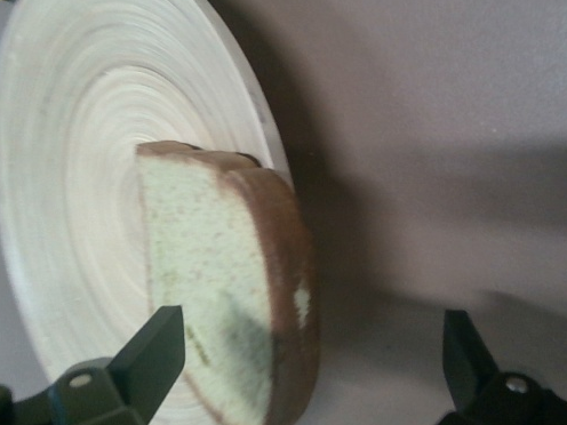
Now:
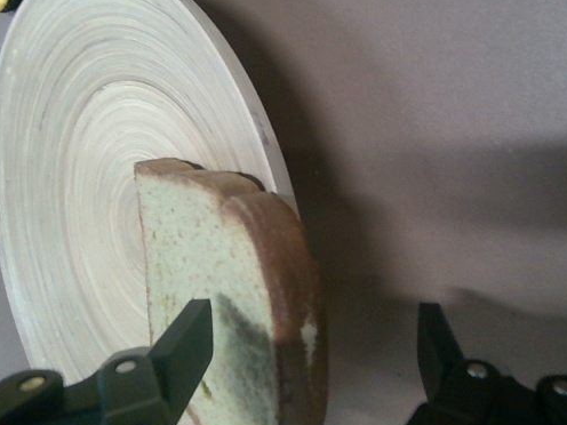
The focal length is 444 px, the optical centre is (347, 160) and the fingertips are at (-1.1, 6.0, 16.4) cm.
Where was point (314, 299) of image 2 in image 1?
[307, 265]
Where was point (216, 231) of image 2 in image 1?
[215, 204]
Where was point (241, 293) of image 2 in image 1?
[238, 261]
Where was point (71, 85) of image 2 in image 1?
[73, 70]
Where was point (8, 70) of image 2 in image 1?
[12, 55]
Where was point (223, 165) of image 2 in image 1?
[222, 146]
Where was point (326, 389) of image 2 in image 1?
[318, 351]
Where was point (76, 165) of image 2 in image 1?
[78, 148]
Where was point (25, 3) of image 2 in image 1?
out of view
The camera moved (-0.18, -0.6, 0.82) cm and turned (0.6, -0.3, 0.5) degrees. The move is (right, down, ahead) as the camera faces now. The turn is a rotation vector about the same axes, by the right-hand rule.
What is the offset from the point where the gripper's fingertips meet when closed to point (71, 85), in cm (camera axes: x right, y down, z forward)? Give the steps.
Match in image 1: (73, 70)
Lens distortion: small
Corrected for the turn = (73, 70) rotated by (-0.6, 0.3, -0.5) degrees = (76, 77)
Parallax in y = 77 − 85 = -8 px, too small to triangulate
Depth by eye ≈ 26.9 cm
Right of the camera ≈ -16.9 cm
Down from the camera ≈ -4.6 cm
From the fingertips = (right, down, depth) − fingertips = (-16.9, -4.6, 26.9) − (-1.1, 6.0, 16.4) = (-15.8, -10.6, 10.5) cm
Between the fingers? no
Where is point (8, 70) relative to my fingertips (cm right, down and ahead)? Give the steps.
Match in image 1: (12, 55)
Lens distortion: small
Corrected for the turn = (12, 55) rotated by (-0.6, 0.3, -0.5) degrees = (16, 63)
Parallax in x = 16 − 8 = 8 px, too small to triangulate
Depth by eye ≈ 27.7 cm
Right of the camera ≈ -21.4 cm
Down from the camera ≈ -5.7 cm
From the fingertips = (right, down, depth) − fingertips = (-21.4, -5.7, 27.7) − (-1.1, 6.0, 16.4) = (-20.3, -11.7, 11.3) cm
Between the fingers? no
